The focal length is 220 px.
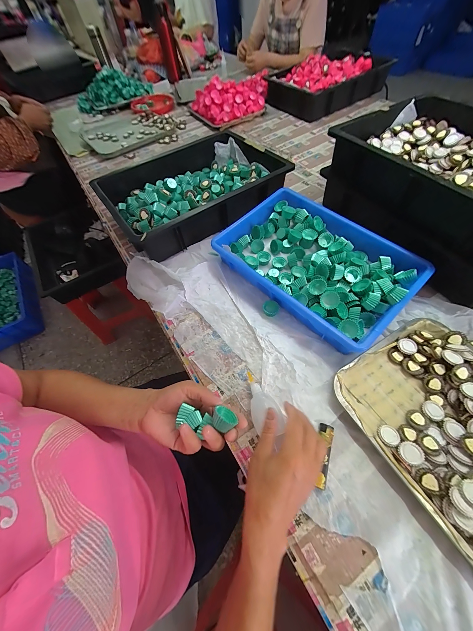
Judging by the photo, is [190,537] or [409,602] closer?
[409,602]

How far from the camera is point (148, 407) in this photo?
12.20 inches

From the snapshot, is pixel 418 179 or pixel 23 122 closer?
pixel 418 179

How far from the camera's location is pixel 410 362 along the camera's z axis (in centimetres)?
36.4

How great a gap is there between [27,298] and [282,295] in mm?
1762

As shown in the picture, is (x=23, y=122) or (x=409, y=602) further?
(x=23, y=122)

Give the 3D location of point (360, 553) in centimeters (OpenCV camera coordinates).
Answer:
(14.9, 28.6, 26.6)

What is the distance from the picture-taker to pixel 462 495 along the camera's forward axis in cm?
26.0

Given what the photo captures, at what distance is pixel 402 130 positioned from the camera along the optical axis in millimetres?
512

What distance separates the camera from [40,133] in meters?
1.205

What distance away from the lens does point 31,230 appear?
3.299ft

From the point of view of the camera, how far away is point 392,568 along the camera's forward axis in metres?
0.257

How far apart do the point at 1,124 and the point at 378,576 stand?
183.2cm

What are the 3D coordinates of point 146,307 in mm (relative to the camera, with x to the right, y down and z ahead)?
(-483, -41, 1189)

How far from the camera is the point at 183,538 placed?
0.346 m

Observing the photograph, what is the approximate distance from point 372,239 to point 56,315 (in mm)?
1686

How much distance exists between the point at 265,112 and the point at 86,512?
4.097 ft

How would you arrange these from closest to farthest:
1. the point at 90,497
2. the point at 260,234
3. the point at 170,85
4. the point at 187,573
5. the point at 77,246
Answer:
the point at 90,497, the point at 187,573, the point at 260,234, the point at 77,246, the point at 170,85

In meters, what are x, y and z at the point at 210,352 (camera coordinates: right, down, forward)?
(-0.049, 0.069, 0.415)

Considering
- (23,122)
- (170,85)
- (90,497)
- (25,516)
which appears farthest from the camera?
(170,85)

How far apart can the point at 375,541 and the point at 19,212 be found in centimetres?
175.0

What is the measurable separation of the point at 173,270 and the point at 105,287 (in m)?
1.088

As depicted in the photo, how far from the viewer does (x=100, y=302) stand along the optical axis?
139.2cm
